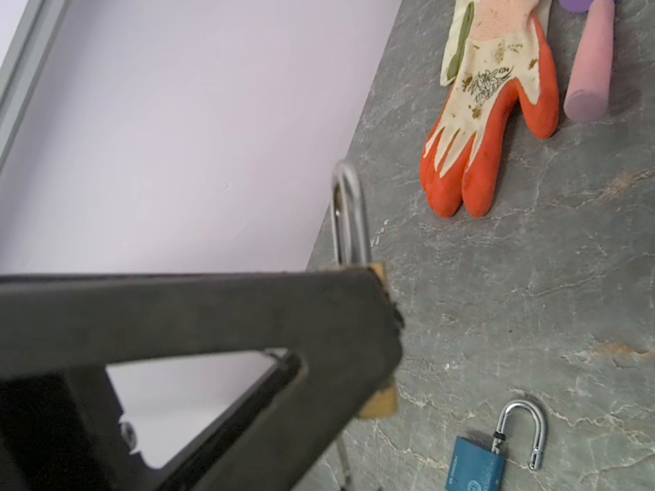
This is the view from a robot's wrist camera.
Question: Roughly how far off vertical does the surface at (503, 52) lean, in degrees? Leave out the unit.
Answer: 76

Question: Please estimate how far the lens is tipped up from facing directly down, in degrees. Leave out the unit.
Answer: 65

